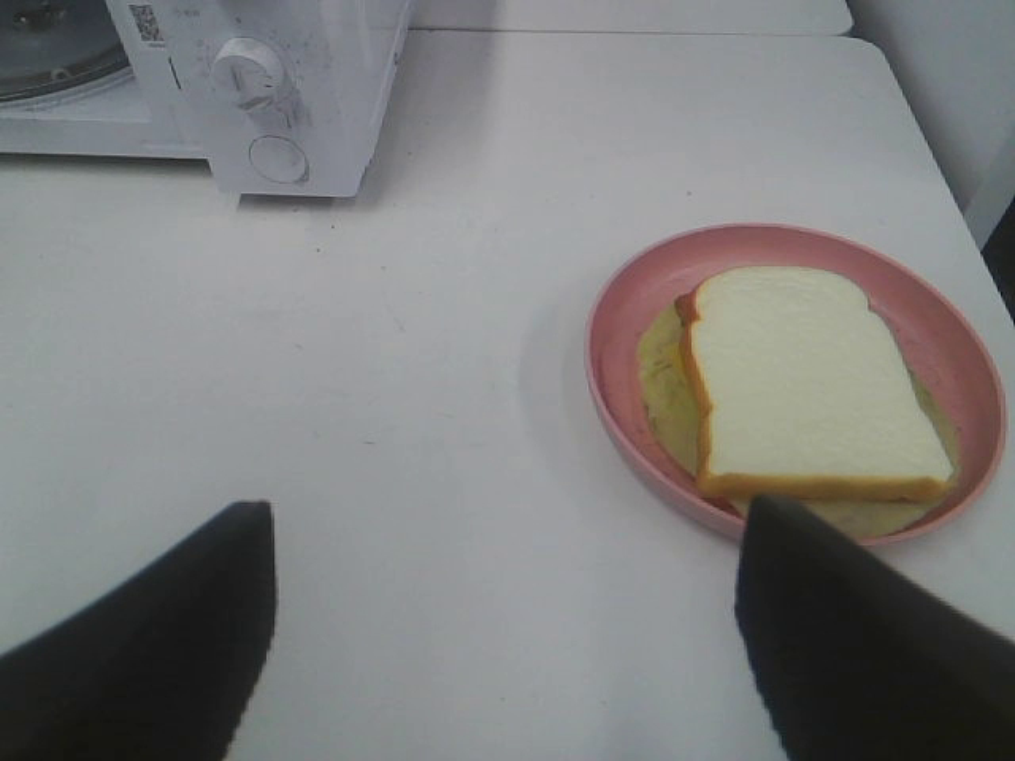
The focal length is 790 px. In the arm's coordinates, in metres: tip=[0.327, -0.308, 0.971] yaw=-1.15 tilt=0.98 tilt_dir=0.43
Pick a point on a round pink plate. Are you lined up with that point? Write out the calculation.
Round pink plate: pixel (622, 311)
Going straight down, the gripper lands: below the picture
Error right in the picture ≈ 0.071 m
Error up in the picture ≈ 0.235 m
Picture right, in the arm's axes = (cos(yaw), sin(yaw)) = (cos(-1.15), sin(-1.15)) = (0.408, -0.913)
Picture up, in the arm's axes = (-sin(yaw), cos(yaw)) = (0.913, 0.408)
Move = error right * picture right + error up * picture up = 0.071 * (0.408, -0.913) + 0.235 * (0.913, 0.408) = (0.244, 0.031) m
Goal = tip + move = (0.327, -0.308) + (0.244, 0.031) = (0.571, -0.277) m
Distance to move = sqrt(0.244^2 + 0.031^2) = 0.246 m
Lined up (within 0.02 m)? 0.246 >= 0.02, so no
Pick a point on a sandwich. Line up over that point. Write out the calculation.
Sandwich: pixel (808, 386)
Going straight down, the gripper lands: below the picture
Error right in the picture ≈ 0.145 m
Error up in the picture ≈ 0.156 m
Picture right, in the arm's axes = (cos(yaw), sin(yaw)) = (cos(-1.15), sin(-1.15)) = (0.408, -0.913)
Picture up, in the arm's axes = (-sin(yaw), cos(yaw)) = (0.913, 0.408)
Move = error right * picture right + error up * picture up = 0.145 * (0.408, -0.913) + 0.156 * (0.913, 0.408) = (0.202, -0.069) m
Goal = tip + move = (0.327, -0.308) + (0.202, -0.069) = (0.529, -0.377) m
Distance to move = sqrt(0.202^2 + (-0.069)^2) = 0.213 m
Already lined up (within 0.02 m)? 0.213 >= 0.02, so no
